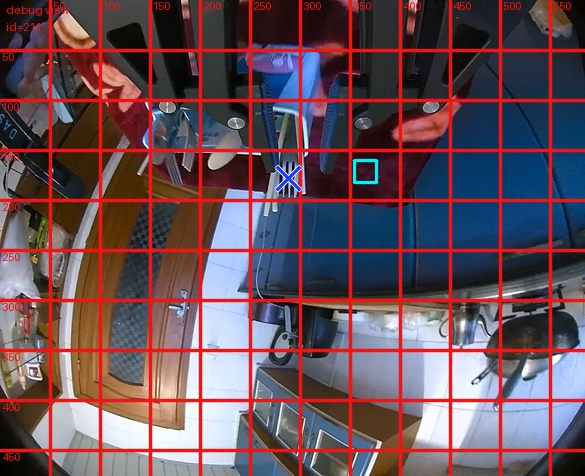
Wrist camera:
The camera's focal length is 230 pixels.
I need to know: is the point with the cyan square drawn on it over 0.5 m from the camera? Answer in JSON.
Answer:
{"value": false}
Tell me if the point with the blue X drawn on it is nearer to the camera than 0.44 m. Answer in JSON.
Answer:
{"value": true}
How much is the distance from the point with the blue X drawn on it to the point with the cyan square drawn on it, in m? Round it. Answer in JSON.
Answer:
{"value_m": 0.22}
